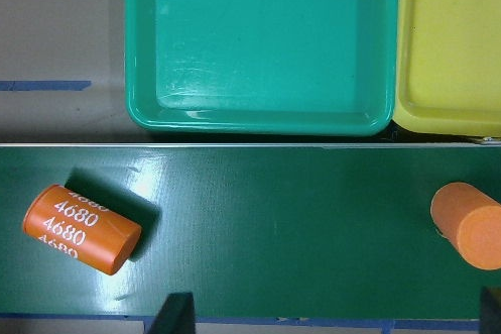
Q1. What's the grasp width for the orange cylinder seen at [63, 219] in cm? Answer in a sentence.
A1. The orange cylinder seen at [63, 219] is approximately 4.5 cm in width.

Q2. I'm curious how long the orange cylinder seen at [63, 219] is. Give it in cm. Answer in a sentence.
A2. From one end to the other, the orange cylinder seen at [63, 219] is roughly 8.8 cm.

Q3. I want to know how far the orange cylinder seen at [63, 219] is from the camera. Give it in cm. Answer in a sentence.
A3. The camera is separated from the orange cylinder seen at [63, 219] by 38.1 cm.

